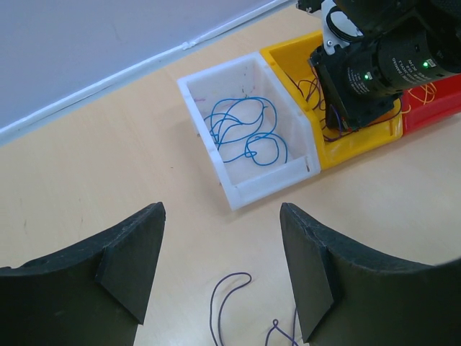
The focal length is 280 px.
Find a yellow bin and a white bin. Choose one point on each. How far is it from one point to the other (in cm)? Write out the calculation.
Yellow bin: at (287, 58), depth ≈ 40.2 cm
White bin: at (247, 76), depth ≈ 39.9 cm
Difference in the image plane ≈ 6.3 cm
Depth difference = 40.2 − 39.9 = 0.3 cm
Total distance = √(difference in the image plane² + depth difference²) = √(6.3² + 0.3²) = 6.3 cm
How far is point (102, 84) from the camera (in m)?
0.494
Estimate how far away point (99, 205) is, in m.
0.381
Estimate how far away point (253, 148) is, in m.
0.399
